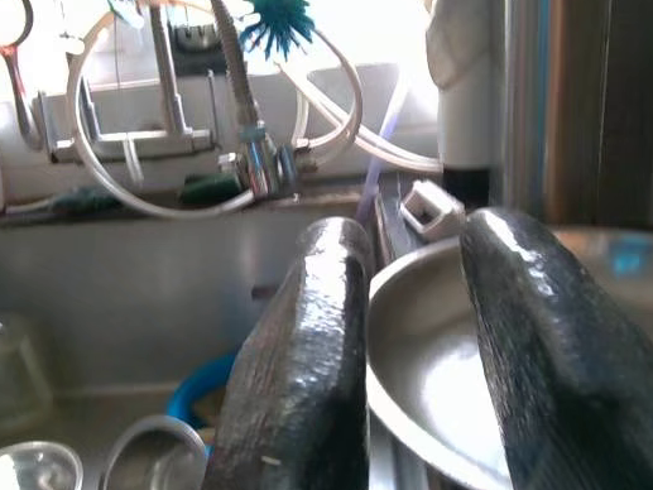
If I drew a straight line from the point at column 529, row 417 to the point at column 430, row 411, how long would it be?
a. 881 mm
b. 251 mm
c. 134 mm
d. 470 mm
c
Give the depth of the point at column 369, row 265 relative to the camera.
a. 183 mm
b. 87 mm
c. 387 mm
b
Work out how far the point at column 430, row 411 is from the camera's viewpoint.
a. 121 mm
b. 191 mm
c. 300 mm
b
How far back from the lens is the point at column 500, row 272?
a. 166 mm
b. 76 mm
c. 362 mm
b
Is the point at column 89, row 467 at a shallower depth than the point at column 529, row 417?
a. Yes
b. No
b
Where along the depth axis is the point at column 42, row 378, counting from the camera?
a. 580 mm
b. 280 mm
a
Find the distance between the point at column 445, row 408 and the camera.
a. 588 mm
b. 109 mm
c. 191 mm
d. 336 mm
c
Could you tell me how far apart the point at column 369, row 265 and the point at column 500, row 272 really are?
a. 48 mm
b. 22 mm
b
